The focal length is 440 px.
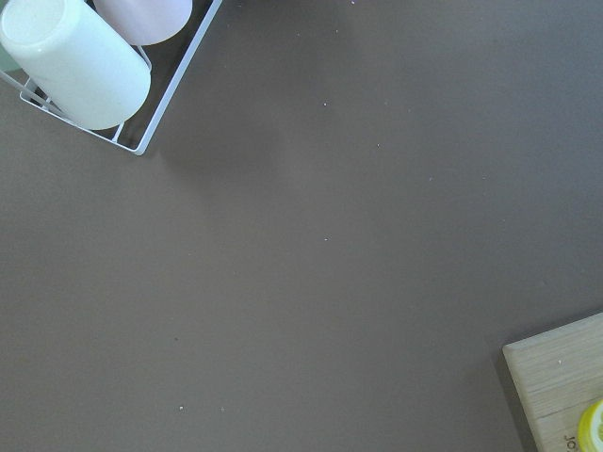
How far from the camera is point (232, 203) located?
420 millimetres

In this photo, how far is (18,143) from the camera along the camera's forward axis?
1.414 feet

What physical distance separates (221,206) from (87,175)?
5.34 inches

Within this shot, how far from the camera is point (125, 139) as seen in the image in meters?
0.426

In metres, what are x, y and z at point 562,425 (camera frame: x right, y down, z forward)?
(0.225, 0.170, 0.376)

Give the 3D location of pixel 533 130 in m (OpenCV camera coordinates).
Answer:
(0.225, -0.095, 0.425)

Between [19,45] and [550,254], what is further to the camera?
[550,254]

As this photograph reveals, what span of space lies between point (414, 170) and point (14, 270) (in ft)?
1.289

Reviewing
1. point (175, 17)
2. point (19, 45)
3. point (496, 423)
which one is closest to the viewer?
point (19, 45)

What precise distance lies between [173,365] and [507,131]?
38.7 cm

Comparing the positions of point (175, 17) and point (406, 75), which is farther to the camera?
point (406, 75)

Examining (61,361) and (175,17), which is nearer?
(175,17)

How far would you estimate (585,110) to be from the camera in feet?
1.398

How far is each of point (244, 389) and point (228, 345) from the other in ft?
0.138

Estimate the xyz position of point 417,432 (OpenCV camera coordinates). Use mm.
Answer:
(104, 183, 392)

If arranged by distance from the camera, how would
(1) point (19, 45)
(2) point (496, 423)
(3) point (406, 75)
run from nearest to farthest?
(1) point (19, 45) < (2) point (496, 423) < (3) point (406, 75)

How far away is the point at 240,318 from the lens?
40.7 cm

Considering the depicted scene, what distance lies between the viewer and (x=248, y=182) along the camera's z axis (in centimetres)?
42.3

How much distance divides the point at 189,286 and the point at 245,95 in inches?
7.63

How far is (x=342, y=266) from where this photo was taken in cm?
41.1

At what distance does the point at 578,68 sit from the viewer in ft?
1.416

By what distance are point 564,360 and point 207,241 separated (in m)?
0.338

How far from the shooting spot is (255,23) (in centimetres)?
44.3
